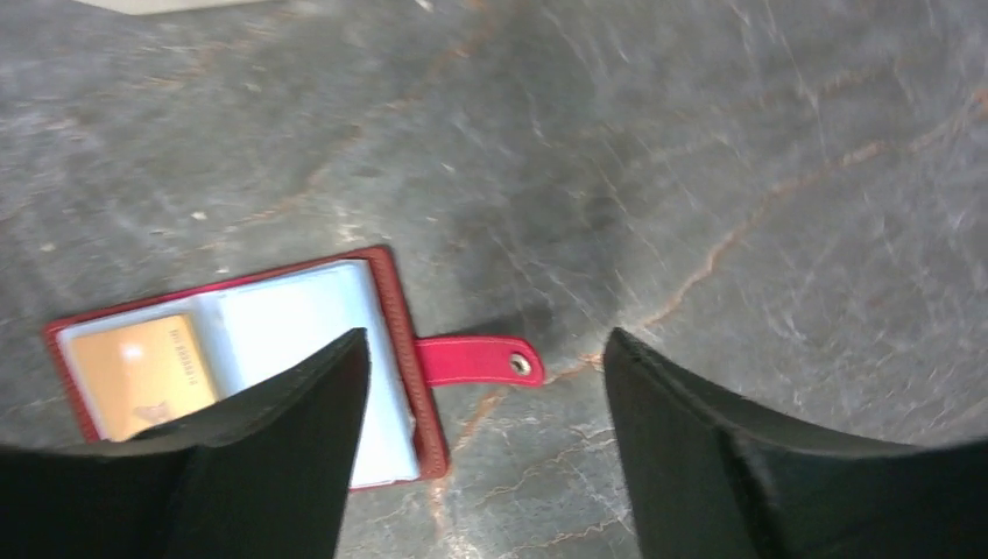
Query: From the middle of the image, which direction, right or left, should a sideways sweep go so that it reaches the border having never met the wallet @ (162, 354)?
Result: right
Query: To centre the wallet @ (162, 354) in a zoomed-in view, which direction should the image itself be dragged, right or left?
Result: right
